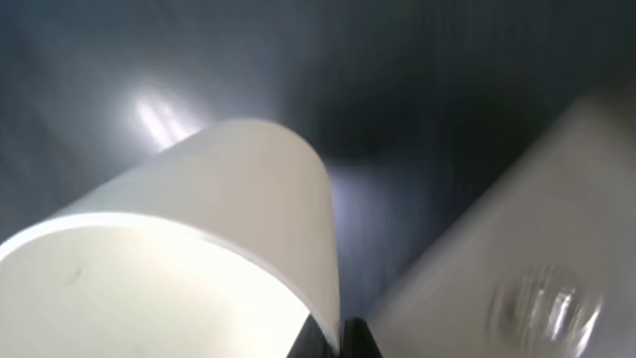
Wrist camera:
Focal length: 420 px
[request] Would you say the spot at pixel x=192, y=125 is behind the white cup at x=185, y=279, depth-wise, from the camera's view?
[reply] yes
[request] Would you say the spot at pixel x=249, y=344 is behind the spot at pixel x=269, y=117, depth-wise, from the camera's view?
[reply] no
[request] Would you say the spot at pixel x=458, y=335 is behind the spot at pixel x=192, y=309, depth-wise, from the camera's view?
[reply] yes
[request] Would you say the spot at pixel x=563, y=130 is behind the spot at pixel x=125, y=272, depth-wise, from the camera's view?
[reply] yes
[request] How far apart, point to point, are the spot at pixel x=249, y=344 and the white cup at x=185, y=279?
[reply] approx. 2.6 cm
